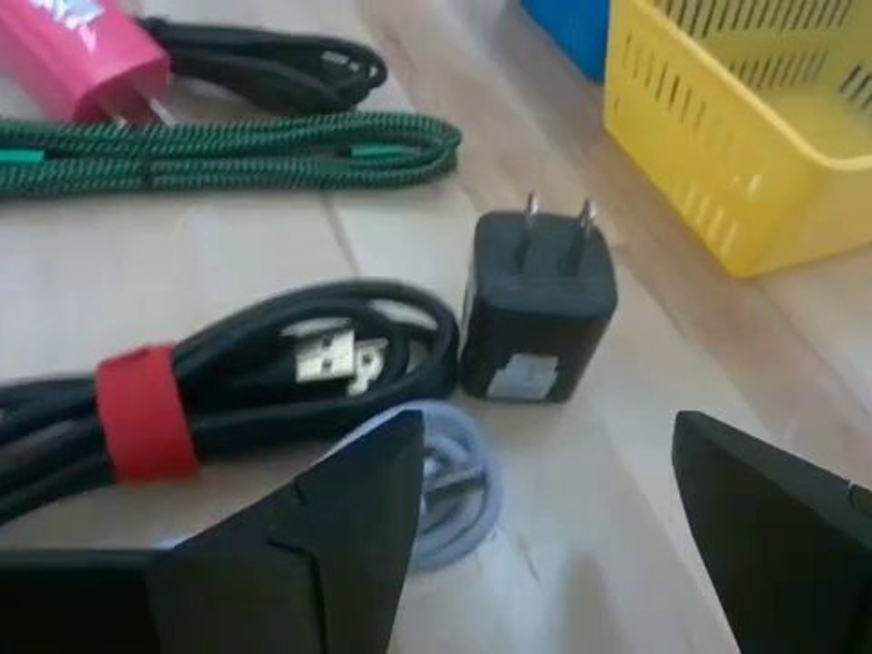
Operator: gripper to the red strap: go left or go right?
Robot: Left.
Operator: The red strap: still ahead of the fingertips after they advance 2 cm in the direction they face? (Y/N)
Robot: N.
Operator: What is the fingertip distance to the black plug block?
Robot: 3.2 cm.
